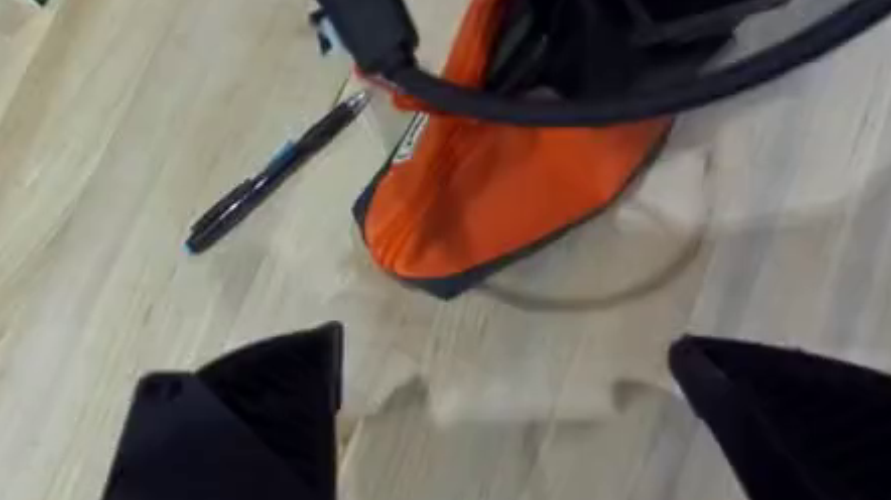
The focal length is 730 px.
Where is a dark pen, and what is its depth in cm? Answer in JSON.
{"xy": [279, 172], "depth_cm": 43.8}
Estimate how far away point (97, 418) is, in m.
0.432
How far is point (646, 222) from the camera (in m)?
0.387
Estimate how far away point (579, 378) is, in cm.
37.4
